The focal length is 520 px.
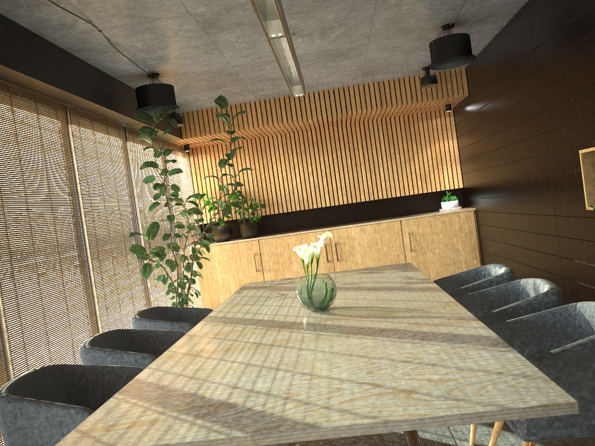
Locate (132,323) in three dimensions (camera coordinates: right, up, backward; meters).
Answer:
(-1.42, -0.86, -4.44)

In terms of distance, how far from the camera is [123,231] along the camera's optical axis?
6295 mm

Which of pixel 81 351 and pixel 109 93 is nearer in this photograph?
pixel 81 351

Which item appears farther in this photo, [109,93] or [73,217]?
[109,93]

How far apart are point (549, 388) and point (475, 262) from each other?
7213 mm

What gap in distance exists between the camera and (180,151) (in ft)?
29.9

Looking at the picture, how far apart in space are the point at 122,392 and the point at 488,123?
6.41 metres

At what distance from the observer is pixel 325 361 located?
2.44 meters

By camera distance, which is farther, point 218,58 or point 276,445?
point 218,58

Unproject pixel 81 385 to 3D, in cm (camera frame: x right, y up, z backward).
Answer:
(-133, -100, -317)

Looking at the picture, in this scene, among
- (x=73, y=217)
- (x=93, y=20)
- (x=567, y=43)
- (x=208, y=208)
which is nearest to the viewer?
(x=93, y=20)

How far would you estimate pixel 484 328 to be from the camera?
2.63 meters

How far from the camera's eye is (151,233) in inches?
251

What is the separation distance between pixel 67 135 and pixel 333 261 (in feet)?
16.2

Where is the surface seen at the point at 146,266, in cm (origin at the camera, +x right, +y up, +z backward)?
(-192, -55, -653)

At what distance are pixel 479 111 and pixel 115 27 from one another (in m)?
5.30

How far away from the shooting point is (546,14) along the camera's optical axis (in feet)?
16.4

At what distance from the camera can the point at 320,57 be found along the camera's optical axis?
6.42m

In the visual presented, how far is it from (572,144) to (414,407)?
13.2 ft

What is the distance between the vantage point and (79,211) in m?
5.35

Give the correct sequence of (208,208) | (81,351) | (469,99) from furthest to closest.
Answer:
(208,208), (469,99), (81,351)

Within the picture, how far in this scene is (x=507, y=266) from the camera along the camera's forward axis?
4.33 metres

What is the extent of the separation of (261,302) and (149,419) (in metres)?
2.32
